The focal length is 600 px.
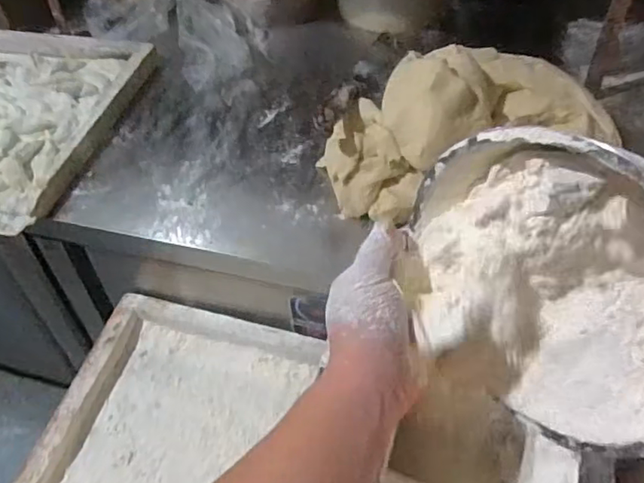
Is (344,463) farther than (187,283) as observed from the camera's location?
No

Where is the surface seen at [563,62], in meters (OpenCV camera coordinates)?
(0.414, -0.310, 1.040)

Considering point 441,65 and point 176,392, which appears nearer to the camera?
point 441,65

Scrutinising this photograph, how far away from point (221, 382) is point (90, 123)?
470 millimetres

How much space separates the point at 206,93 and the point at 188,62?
9.2 cm

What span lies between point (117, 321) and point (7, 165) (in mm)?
302

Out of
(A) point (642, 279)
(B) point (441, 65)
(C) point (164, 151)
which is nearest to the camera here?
(A) point (642, 279)

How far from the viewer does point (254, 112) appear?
3.305ft

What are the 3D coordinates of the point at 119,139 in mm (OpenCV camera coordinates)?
(-339, -171, 979)

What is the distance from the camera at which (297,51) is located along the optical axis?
111.0cm

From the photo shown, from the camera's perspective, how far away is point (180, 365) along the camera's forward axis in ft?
3.085

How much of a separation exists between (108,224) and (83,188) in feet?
0.336

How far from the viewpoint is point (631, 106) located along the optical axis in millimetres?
969

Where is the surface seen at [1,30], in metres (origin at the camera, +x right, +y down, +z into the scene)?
(-0.658, -0.433, 1.177)

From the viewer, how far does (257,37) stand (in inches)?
46.15

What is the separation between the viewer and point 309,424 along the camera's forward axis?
0.347 metres

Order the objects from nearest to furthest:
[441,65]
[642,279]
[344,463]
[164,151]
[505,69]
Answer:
[344,463]
[642,279]
[441,65]
[505,69]
[164,151]

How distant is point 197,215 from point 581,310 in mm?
577

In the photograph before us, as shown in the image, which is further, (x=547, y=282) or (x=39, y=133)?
(x=39, y=133)

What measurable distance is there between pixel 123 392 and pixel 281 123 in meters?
0.485

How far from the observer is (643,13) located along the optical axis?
3.416ft

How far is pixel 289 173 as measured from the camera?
2.976 ft

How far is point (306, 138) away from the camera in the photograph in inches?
37.60
